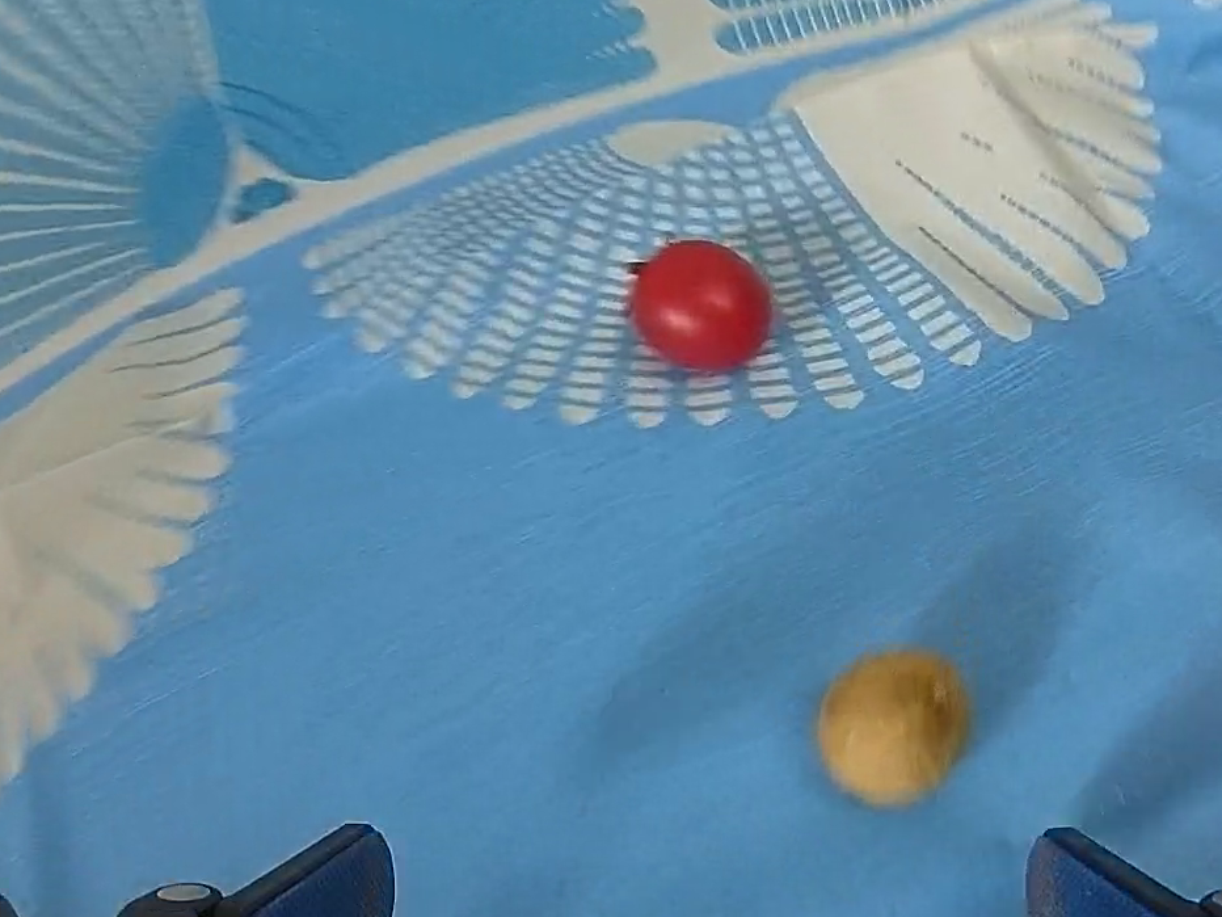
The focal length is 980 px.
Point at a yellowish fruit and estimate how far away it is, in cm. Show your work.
Pixel: (892, 720)
Opposite edges: (856, 797), (928, 653)
Size in the image = √((928 - 856)² + (797 - 653)²) = 161 px
Physical size ≈ 2.6 cm
Distance = focal length · physical size / size in the image = 980 · 2.6 / 161 = 15.8 cm
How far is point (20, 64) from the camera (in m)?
0.20
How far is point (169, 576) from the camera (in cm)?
21.6
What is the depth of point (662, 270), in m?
0.21
